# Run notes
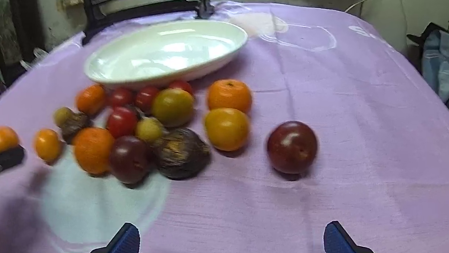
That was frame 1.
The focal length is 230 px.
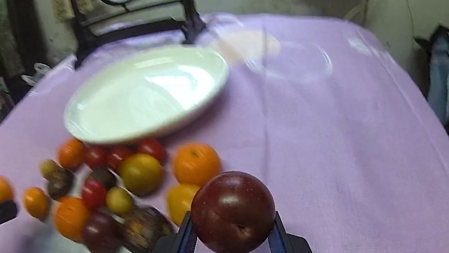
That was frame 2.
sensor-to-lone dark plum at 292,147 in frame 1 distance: 16.1 cm
